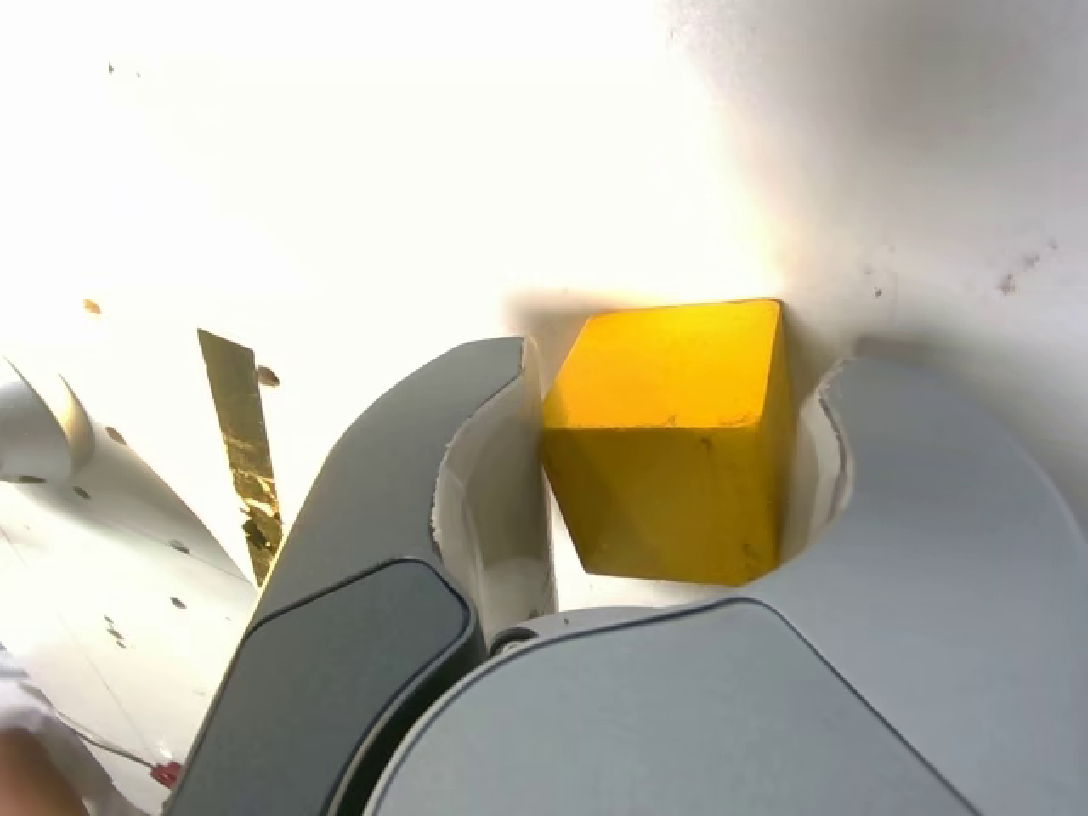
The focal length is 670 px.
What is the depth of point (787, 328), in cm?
13.3
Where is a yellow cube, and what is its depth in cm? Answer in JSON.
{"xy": [667, 441], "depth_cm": 10.7}
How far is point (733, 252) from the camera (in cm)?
12.7
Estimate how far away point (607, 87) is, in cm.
11.6
